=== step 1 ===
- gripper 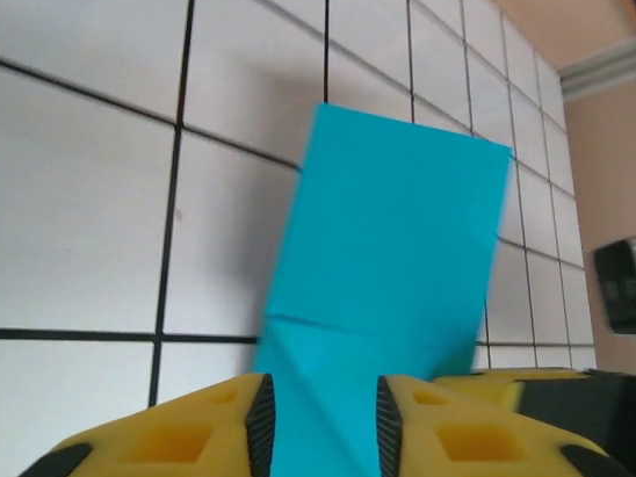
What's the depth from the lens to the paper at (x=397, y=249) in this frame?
204 millimetres.

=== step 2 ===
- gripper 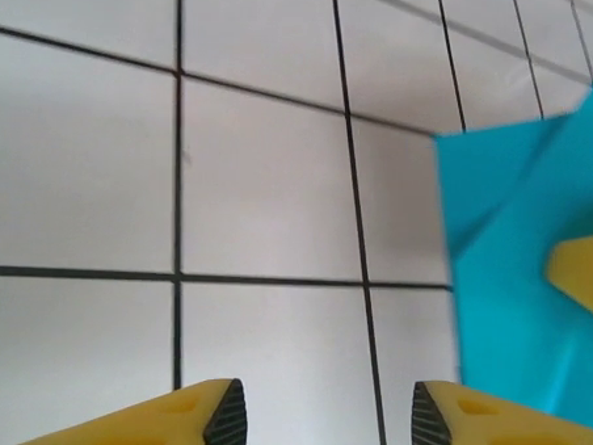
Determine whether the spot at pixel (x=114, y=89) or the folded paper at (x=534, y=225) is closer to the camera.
The folded paper at (x=534, y=225).

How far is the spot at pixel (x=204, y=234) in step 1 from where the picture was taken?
222 millimetres.

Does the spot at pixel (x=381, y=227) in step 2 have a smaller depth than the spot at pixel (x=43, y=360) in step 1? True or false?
False.

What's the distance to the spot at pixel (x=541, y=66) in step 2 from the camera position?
435 millimetres.

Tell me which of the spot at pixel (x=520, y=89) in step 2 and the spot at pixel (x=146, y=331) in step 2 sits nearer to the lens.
The spot at pixel (x=146, y=331) in step 2.

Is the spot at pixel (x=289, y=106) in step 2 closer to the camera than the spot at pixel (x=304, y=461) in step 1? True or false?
False.

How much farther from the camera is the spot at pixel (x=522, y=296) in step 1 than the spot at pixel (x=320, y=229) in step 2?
196 millimetres.

